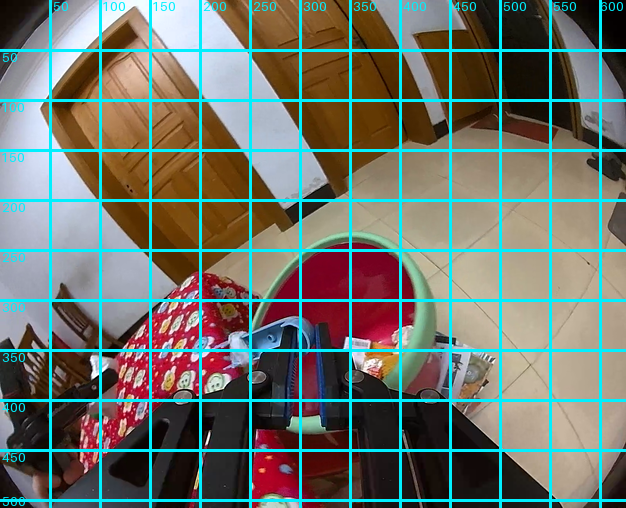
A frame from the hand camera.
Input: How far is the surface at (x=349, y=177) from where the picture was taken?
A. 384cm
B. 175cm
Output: B.
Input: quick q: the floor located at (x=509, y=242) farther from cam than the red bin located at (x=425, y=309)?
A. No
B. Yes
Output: B.
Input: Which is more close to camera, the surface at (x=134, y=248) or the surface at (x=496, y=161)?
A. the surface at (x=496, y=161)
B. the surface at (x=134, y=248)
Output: A.
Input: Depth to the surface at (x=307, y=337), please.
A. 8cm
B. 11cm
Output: B.
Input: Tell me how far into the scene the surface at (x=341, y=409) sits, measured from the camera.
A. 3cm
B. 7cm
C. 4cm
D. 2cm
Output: B.
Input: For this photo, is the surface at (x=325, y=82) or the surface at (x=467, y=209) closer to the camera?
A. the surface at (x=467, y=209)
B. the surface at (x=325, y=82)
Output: A.
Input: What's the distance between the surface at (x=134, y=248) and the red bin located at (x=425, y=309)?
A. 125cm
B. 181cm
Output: B.
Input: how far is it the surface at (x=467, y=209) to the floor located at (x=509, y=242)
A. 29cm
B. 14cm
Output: A.
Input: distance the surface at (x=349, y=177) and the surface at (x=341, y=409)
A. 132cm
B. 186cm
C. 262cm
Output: B.
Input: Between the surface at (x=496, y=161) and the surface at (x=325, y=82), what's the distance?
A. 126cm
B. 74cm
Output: A.
